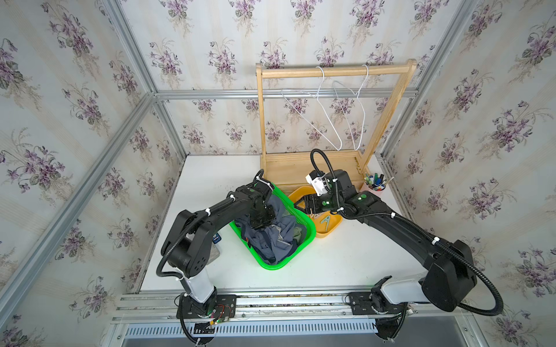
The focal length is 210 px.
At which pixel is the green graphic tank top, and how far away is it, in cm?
(300, 230), 88.0 cm
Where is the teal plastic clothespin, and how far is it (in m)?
(326, 219), 0.954 m
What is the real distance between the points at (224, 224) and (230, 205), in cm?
5.3
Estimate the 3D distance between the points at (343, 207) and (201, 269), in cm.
40.0
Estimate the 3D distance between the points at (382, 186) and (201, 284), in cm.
81.1
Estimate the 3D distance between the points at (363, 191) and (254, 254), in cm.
44.5
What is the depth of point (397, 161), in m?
1.198
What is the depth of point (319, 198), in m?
0.712
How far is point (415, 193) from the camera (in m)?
1.041
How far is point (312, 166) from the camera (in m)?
0.712
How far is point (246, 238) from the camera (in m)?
0.780
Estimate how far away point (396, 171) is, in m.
1.188
